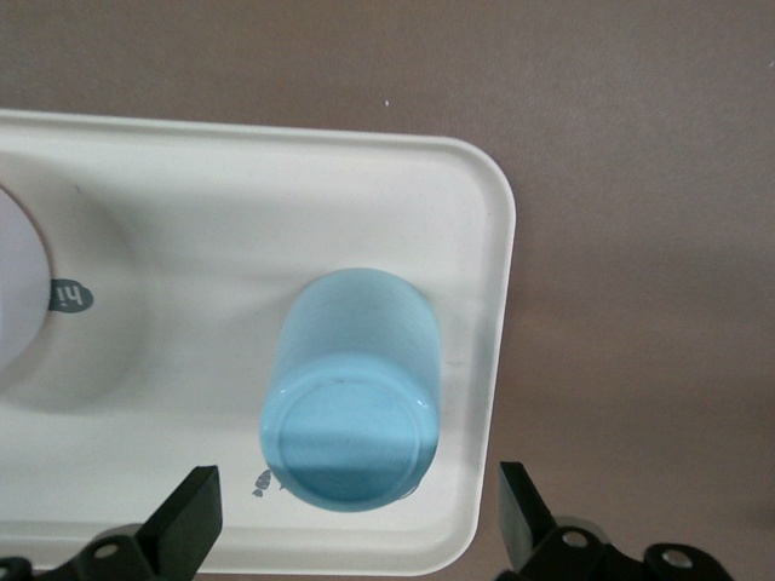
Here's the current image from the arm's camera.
Input: Is less or more of the tray at <187, 230> found on the photo's left half than on its right half?
Output: more
Input: Would swinging the camera left bring the tray at <187, 230> closer to the middle of the image?
Output: yes
